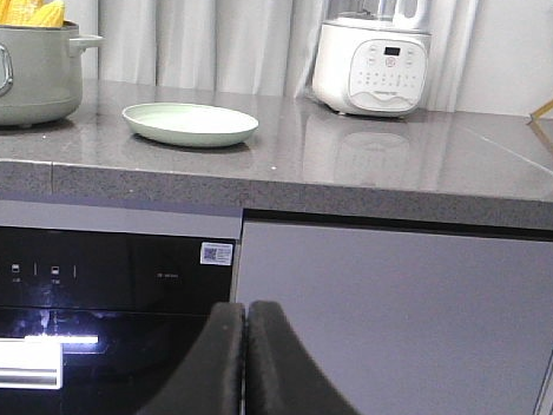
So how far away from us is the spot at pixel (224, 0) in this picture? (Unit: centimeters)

123.0 cm.

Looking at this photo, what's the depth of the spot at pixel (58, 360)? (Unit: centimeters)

79.3 cm.

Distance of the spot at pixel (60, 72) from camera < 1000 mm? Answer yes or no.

Yes.

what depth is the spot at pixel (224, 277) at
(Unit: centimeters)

79.1 cm.

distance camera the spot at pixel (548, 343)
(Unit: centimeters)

84.0 cm.

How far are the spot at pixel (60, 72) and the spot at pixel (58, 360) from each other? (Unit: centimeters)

39.1 cm.

